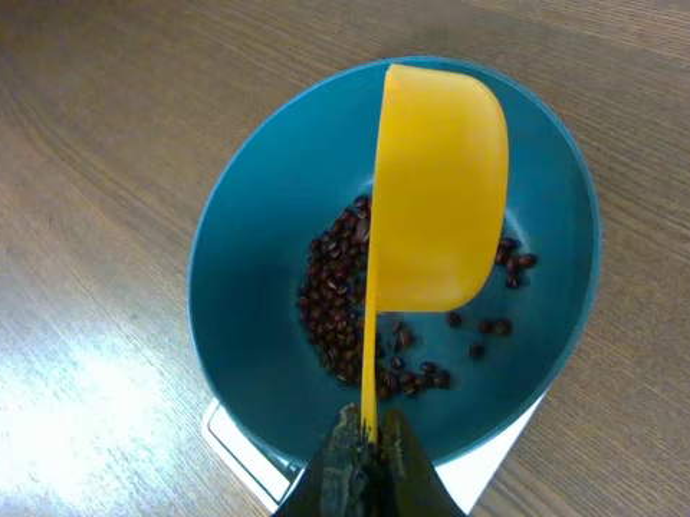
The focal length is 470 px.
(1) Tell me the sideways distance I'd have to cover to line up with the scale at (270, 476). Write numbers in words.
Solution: two inches left
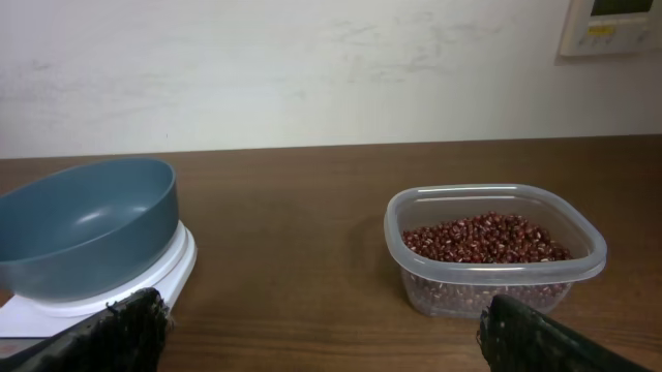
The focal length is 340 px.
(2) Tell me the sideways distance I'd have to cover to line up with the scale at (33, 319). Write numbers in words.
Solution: ten inches left
